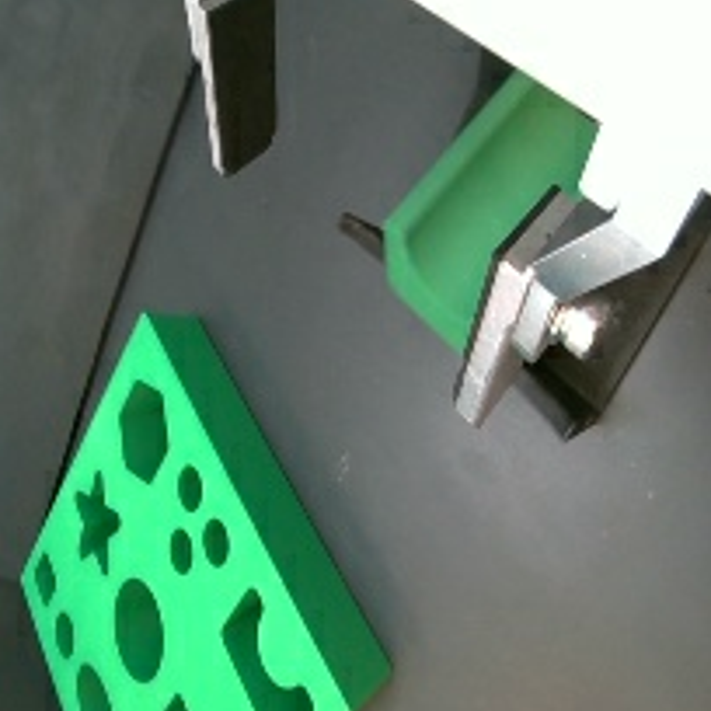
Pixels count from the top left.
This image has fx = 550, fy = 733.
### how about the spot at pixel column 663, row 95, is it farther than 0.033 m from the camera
Yes.

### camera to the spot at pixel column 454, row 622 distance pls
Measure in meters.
0.302 m.

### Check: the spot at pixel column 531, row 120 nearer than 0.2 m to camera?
No.

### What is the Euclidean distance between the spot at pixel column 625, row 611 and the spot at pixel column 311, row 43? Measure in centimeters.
30.2 cm.

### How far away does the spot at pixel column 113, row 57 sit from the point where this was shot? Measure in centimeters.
38.6 cm.

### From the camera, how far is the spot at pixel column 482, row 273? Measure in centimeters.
22.6 cm.

